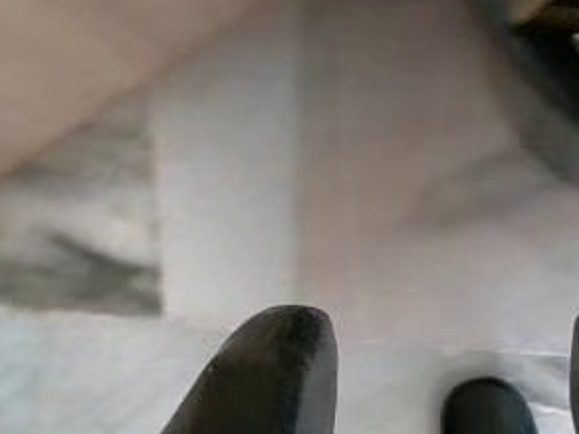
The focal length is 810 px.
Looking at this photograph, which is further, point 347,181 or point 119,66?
point 347,181

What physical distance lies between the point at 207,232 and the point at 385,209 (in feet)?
0.470

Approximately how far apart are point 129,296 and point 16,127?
0.565 ft

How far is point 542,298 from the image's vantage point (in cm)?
58.8

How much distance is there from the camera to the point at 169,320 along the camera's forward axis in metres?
0.653

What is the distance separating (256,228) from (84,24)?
0.229 meters

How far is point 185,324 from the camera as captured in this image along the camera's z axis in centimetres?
65.0

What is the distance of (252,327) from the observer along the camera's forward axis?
89 millimetres

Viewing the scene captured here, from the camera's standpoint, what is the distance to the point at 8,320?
26.97 inches

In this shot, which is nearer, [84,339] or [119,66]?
[119,66]

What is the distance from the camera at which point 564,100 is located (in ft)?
1.016

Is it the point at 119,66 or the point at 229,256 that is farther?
the point at 229,256

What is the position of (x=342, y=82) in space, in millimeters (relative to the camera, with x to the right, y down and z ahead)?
(42, -105, 638)

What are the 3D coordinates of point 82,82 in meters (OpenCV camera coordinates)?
(-0.128, -0.084, 0.534)

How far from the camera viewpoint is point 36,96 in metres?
0.517

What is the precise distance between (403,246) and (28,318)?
0.311 m

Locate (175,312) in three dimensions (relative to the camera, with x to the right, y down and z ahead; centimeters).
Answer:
(-8.9, 7.6, 65.2)

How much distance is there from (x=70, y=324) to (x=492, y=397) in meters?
0.342

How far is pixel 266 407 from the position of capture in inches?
2.75

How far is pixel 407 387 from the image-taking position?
604 millimetres
